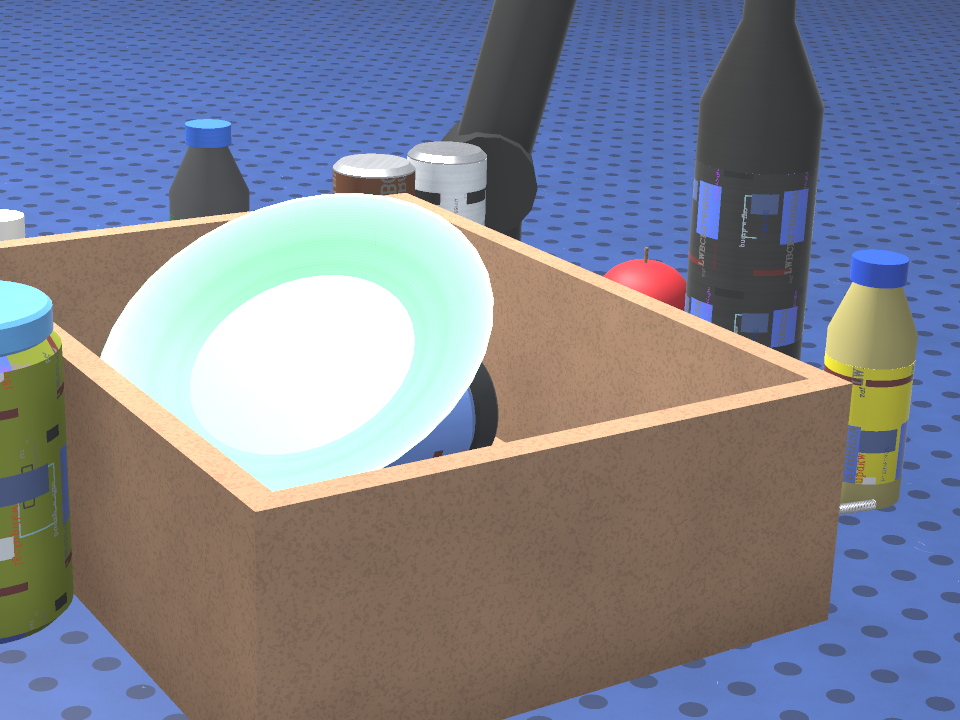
* **Distance (the plate at pixel [312, 334], the bottle at pixel [876, 372]) (cm):** 30.1
* **3D distance between pixel [627, 7] and pixel [452, 11] (cm):** 29.5
* **depth of pixel [71, 123] (cm):** 187.4
* **camera-to-pixel [533, 599] distance (cm):** 74.8
* **the bottle at pixel [876, 372] camera distance (cm):** 95.5
* **the plate at pixel [312, 334] camera depth (cm):** 95.1
* **dist pixel [824, 435] to pixel [71, 123] (cm):** 124.1
